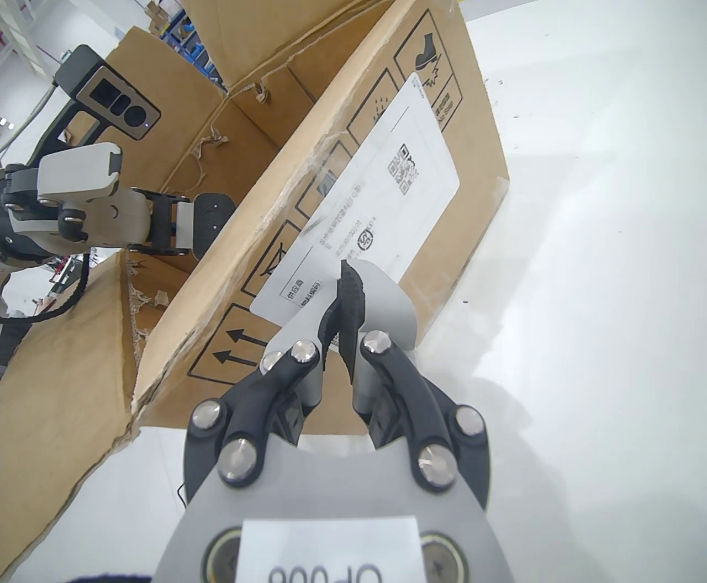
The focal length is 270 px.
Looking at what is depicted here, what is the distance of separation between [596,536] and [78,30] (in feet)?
27.434

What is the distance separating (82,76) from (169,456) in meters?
1.774

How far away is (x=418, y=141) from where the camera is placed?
0.445 ft

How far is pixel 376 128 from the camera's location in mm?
119

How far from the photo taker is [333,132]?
0.354ft

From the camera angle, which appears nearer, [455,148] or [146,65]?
[455,148]

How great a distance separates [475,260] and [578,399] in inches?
4.37

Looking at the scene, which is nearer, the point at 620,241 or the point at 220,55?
the point at 620,241

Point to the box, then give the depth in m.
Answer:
[353, 165], 0.119 m

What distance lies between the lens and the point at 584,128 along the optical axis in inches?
7.52

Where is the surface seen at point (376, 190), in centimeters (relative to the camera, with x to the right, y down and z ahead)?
(1.8, -4.5, 13.0)

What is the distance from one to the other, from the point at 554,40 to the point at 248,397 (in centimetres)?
41.4

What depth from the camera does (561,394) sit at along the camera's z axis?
141 mm

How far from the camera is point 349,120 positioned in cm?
11.0

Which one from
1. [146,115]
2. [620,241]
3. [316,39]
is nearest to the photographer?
[620,241]

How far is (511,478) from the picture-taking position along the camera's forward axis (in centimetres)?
13.9

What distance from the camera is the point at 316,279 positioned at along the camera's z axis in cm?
12.7

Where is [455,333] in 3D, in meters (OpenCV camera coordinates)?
(0.084, 0.038, 0.193)
